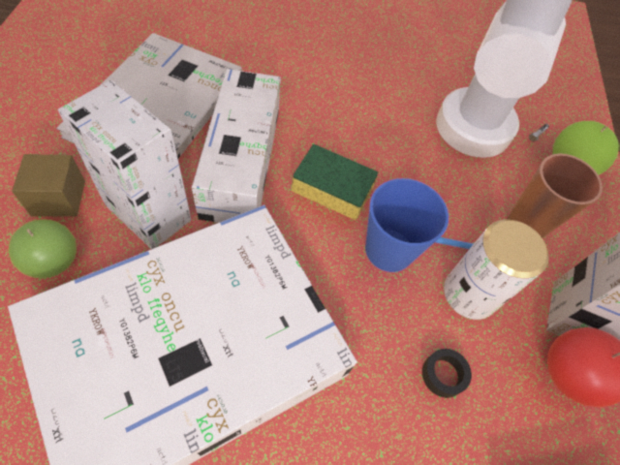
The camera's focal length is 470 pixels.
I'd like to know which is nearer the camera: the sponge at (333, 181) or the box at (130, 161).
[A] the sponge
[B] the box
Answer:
[B]
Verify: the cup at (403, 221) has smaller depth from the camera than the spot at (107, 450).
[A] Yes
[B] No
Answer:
[B]
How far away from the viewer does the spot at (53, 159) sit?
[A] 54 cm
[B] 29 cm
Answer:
[A]
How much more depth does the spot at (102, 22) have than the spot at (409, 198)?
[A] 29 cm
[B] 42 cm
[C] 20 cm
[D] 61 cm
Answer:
[C]
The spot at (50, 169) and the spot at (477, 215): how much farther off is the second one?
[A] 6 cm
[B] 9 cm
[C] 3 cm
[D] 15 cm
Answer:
[B]
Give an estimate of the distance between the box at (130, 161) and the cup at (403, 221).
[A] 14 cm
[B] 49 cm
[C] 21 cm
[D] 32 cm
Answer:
[D]
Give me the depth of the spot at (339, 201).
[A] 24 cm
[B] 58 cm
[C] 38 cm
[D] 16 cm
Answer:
[B]
